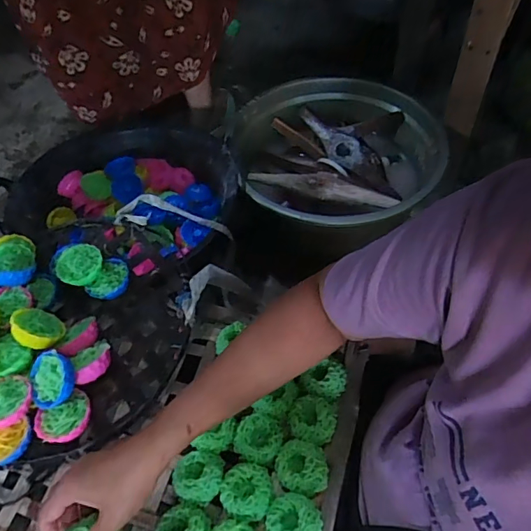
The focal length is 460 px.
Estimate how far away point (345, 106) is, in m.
0.855
